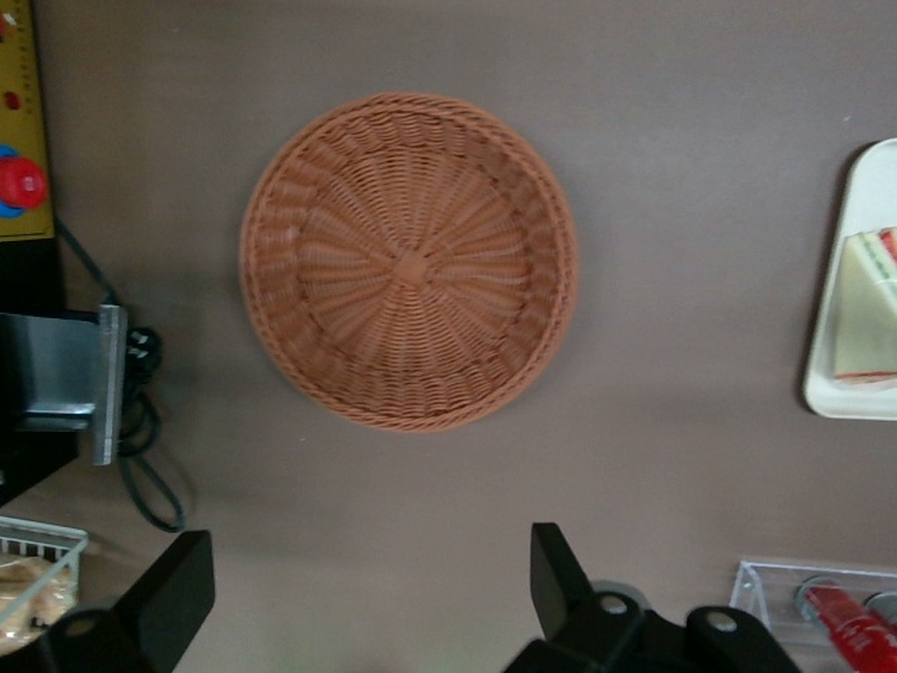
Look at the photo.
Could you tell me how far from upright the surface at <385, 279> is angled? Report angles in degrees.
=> 89
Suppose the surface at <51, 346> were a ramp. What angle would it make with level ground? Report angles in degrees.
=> 23
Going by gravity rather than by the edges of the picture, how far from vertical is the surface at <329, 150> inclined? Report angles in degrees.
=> 32
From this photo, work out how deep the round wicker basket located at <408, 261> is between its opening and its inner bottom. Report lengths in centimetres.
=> 4.6
